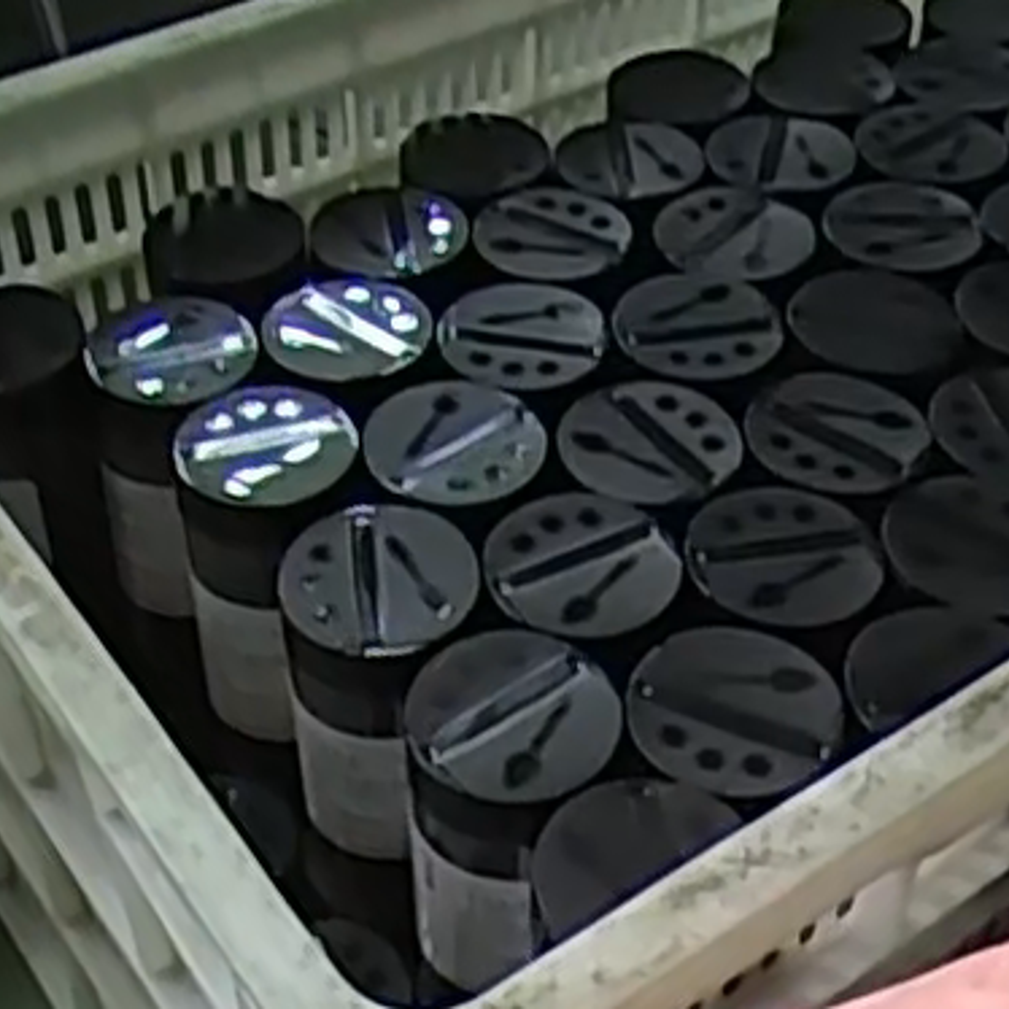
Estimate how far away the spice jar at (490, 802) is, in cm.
54.5
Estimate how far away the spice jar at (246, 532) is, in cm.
62.9
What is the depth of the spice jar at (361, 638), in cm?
58.9
